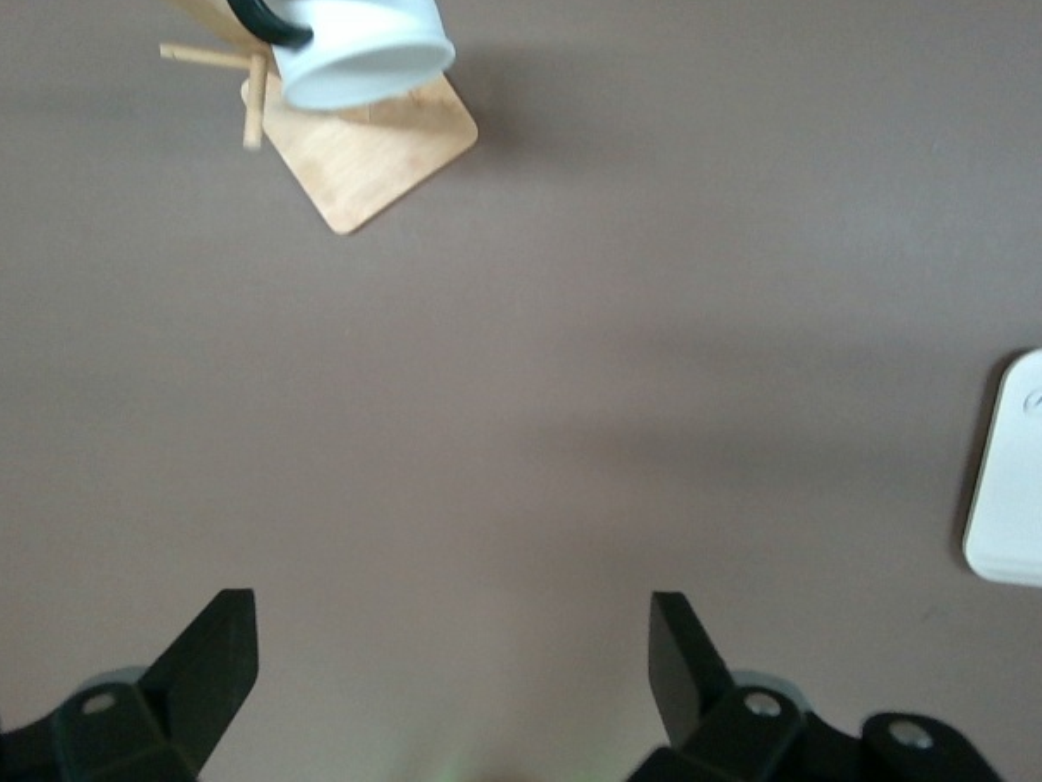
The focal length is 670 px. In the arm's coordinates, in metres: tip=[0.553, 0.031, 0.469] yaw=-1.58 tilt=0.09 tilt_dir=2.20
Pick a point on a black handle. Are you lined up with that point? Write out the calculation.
Black handle: at (251, 9)
Going straight down, the gripper lands at: (522, 369)
Error right in the image ≈ -0.103 m
Error up in the image ≈ 0.204 m
Image right, in the arm's axes = (cos(yaw), sin(yaw)) = (cos(-1.58), sin(-1.58)) = (-0.009, -1.000)
Image up, in the arm's axes = (-sin(yaw), cos(yaw)) = (1.000, -0.009)
Move = error right · image right + error up · image up = -0.103 · (-0.009, -1.000) + 0.204 · (1.000, -0.009) = (0.205, 0.101) m
New position = tip + move = (0.553, 0.031) + (0.205, 0.101) = (0.758, 0.132) m
Distance to move = √(0.205² + 0.101²) = 0.229 m
Lined up (within 0.02 m)? 0.229 ≥ 0.02, so no
